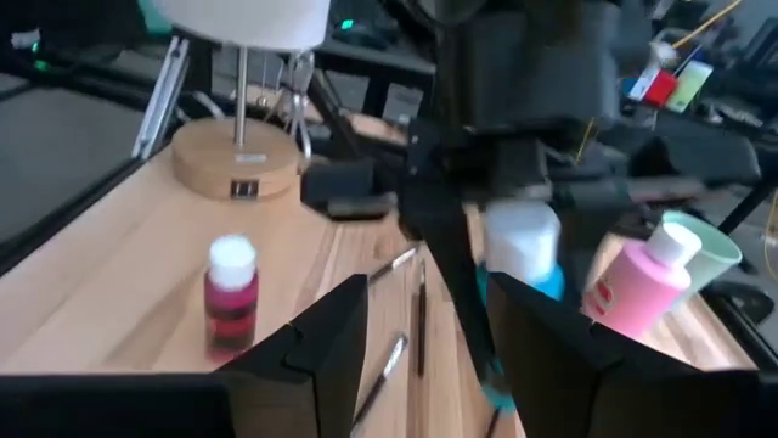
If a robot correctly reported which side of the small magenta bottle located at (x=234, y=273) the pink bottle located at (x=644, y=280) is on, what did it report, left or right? right
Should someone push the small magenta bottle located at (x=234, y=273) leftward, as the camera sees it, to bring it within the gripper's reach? no
